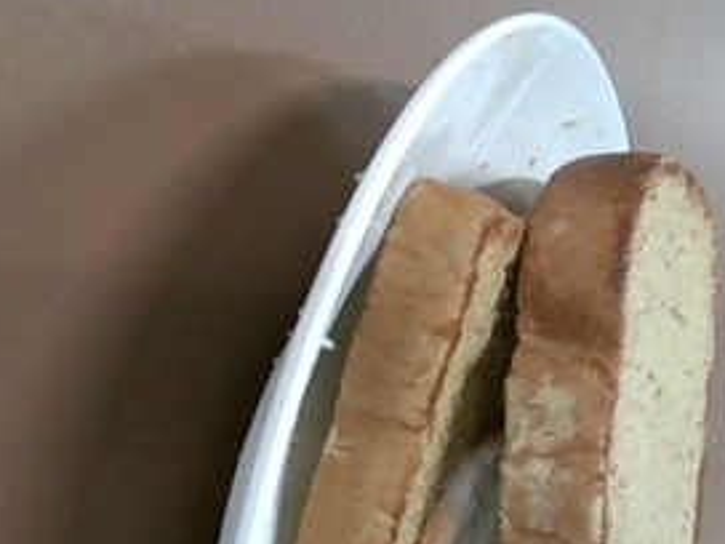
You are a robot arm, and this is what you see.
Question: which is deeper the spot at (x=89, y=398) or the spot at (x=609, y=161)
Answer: The spot at (x=609, y=161).

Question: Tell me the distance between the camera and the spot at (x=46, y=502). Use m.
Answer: 0.146 m.

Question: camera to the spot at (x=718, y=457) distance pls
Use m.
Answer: 0.606 m.

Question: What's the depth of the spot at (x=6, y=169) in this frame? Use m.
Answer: 0.137 m.

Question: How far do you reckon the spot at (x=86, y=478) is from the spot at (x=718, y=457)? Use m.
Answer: 0.523 m.

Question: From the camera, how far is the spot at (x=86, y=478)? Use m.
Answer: 0.153 m.

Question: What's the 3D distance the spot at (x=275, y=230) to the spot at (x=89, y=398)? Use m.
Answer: 0.053 m.

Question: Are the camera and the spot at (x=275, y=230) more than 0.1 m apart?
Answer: Yes.

